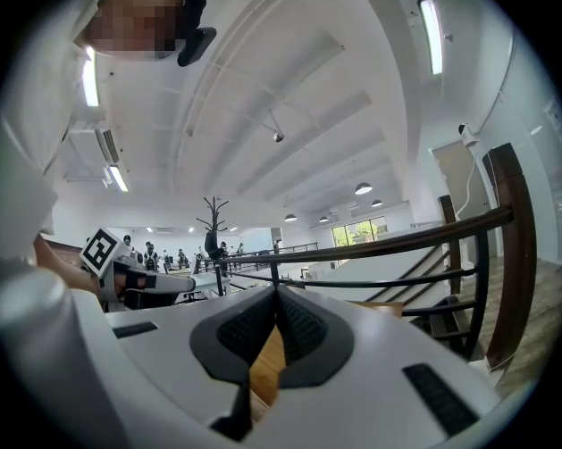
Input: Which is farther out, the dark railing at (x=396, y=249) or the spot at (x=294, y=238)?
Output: The spot at (x=294, y=238).
